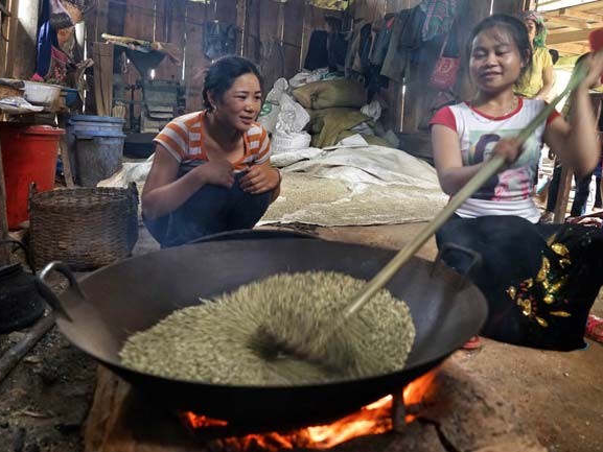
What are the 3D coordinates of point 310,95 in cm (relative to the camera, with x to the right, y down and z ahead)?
(13, -177, 670)

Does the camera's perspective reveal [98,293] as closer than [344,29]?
Yes

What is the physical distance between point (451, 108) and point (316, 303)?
3.37 feet

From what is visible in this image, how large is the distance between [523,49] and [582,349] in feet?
3.67

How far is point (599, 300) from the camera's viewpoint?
2398 mm

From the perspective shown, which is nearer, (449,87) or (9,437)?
(9,437)

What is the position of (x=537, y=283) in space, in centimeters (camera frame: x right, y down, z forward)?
(83, 20, 174)

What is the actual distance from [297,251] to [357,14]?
6976mm

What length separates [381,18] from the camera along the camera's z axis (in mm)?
6855

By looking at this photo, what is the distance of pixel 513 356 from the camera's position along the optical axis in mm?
1751

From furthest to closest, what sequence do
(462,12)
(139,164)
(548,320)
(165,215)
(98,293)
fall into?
1. (462,12)
2. (139,164)
3. (165,215)
4. (548,320)
5. (98,293)

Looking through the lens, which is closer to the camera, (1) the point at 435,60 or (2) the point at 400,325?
(2) the point at 400,325

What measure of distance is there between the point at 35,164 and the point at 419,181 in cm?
348

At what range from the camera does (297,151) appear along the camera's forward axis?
18.5 feet

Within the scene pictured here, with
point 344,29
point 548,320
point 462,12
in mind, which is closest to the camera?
point 548,320

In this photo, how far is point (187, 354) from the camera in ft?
3.32

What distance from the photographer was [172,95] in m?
6.73

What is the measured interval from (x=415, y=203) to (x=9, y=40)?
401 cm

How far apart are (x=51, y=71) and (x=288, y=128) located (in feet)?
8.96

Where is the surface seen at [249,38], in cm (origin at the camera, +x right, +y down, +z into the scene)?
(-79, -285, 747)

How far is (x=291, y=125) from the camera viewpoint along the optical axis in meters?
6.31

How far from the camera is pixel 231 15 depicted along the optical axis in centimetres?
730

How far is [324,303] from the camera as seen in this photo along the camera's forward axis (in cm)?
122
